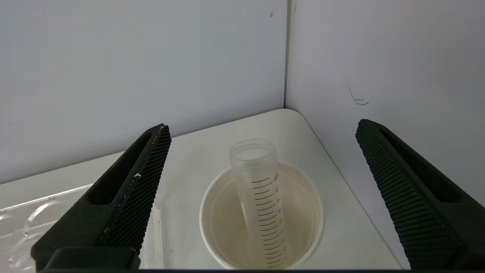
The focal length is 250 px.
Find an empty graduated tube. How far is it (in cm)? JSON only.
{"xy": [261, 197], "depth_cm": 16.9}
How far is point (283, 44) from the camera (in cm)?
28.9
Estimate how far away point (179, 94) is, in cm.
29.9
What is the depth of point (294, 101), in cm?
33.0
